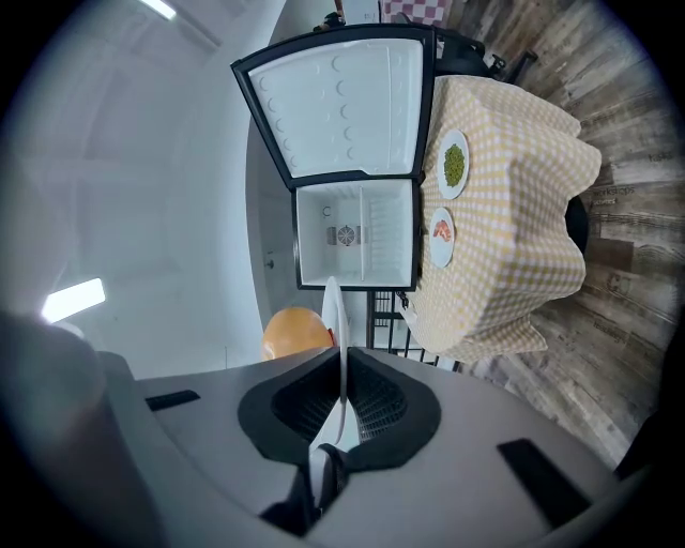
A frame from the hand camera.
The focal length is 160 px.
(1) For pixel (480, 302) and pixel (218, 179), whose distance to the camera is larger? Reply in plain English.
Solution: Comparing pixel (218, 179) and pixel (480, 302), the more distant object is pixel (218, 179).
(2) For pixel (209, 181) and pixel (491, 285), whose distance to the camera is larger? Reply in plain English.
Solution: Comparing pixel (491, 285) and pixel (209, 181), the more distant object is pixel (209, 181).
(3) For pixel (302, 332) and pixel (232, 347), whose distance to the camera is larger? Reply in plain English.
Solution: Comparing pixel (232, 347) and pixel (302, 332), the more distant object is pixel (232, 347).
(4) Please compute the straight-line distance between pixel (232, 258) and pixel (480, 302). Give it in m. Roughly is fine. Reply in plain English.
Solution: The actual distance between pixel (232, 258) and pixel (480, 302) is close to 2.1 metres.
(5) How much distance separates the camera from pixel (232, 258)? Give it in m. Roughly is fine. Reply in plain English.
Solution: Along the camera's viewing axis, pixel (232, 258) is 1.6 metres out.
